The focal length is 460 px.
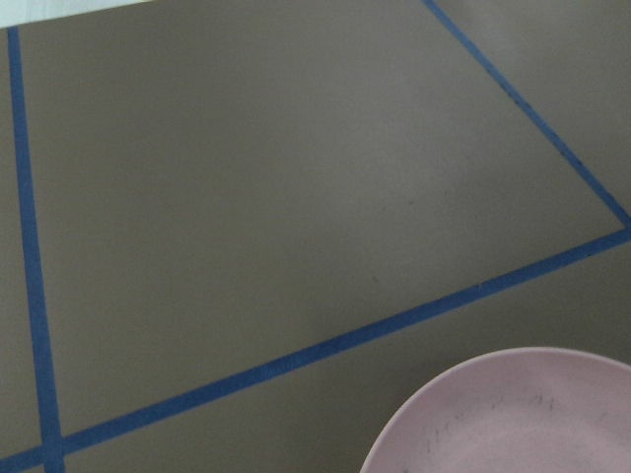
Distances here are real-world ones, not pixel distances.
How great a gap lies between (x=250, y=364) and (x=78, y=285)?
0.126m

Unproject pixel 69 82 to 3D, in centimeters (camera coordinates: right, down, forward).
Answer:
(-21.3, -13.6, 39.5)

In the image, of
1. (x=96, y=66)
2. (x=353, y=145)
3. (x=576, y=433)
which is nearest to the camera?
(x=576, y=433)

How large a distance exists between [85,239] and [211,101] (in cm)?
15.4

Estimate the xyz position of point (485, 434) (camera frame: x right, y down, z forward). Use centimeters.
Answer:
(9.3, 10.7, 25.1)

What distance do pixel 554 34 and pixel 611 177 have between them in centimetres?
18.2

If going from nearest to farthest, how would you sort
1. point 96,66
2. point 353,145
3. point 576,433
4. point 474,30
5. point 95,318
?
point 576,433, point 95,318, point 353,145, point 96,66, point 474,30

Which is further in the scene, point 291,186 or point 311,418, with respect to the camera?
point 291,186

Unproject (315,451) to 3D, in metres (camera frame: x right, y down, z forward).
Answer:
(-0.001, 0.116, 0.250)

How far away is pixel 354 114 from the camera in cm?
38.5

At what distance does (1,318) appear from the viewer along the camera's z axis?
0.283 metres

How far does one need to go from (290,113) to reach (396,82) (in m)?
0.103

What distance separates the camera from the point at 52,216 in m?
0.324

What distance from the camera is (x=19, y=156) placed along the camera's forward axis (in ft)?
1.149

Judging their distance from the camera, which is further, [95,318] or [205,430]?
[95,318]

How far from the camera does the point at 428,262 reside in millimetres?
313

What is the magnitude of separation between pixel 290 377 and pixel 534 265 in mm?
182

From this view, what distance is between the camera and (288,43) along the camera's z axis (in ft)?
1.415

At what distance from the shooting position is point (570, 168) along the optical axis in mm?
362

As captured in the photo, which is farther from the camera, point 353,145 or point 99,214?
point 353,145

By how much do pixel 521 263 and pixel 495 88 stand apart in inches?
7.04

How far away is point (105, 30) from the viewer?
1.421ft

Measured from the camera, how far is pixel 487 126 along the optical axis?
0.383 metres
